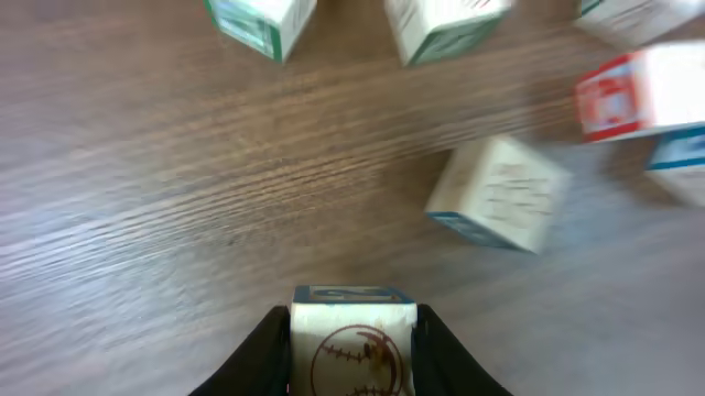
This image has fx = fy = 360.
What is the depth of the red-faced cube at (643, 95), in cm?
12.9
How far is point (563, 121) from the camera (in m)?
0.155
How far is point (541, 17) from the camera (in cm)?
15.6
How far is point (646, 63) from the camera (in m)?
0.127
